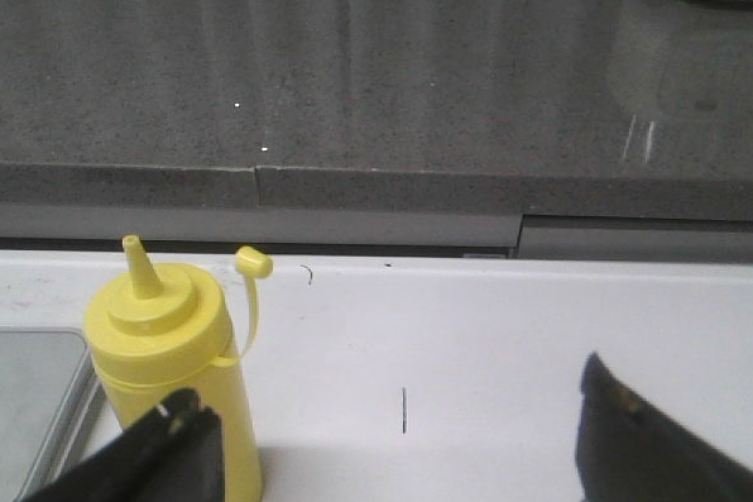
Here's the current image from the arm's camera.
**Question:** Tell me whether the jaws would still fall short of the bottle once pushed 7 cm along their axis.
**Answer:** yep

**Question:** does the tool need to go right to center on the bottle
**Answer:** nope

